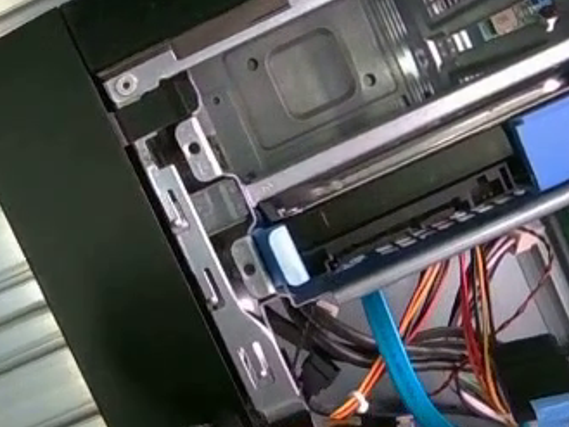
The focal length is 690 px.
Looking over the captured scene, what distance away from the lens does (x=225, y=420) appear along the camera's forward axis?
17.5cm

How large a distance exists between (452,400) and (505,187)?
18.9 cm

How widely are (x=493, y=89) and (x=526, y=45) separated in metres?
0.059

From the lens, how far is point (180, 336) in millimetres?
172

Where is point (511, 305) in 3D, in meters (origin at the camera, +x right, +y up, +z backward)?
(0.108, -0.044, -0.353)

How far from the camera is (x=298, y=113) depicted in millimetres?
338

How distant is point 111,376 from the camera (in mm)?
172

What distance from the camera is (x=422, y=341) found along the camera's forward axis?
0.974 ft

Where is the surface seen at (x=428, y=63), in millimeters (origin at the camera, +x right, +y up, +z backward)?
(67, 72, -339)

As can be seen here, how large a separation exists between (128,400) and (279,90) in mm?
198

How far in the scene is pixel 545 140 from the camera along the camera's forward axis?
0.626 feet

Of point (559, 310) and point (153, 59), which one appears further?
point (559, 310)

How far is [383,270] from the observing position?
20.0cm

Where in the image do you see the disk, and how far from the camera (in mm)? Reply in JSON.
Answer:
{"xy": [421, 227], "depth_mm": 196}

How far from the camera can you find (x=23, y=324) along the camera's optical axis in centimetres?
33.9

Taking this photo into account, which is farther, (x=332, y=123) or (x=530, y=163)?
(x=332, y=123)

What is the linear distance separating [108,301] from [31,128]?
48 millimetres

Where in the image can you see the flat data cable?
(402,370)

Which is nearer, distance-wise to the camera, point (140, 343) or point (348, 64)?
point (140, 343)
